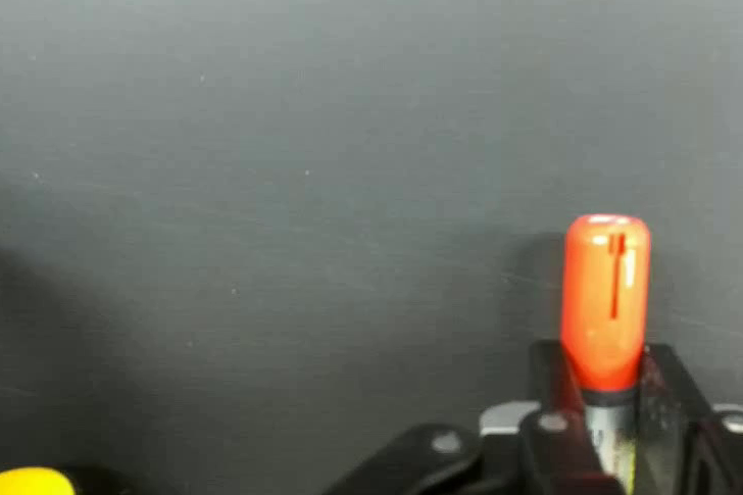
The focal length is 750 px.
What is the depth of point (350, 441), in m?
0.20
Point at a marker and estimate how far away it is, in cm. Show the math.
Pixel: (606, 247)
Edges: (566, 350), (640, 355)
Size in the image = √((640 - 566)² + (355 - 350)²) = 74 px
Actual size ≈ 1.6 cm
Distance = focal length · actual size / size in the image = 750 · 1.6 / 74 = 16.2 cm
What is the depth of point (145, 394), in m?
0.20
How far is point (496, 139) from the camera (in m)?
0.18
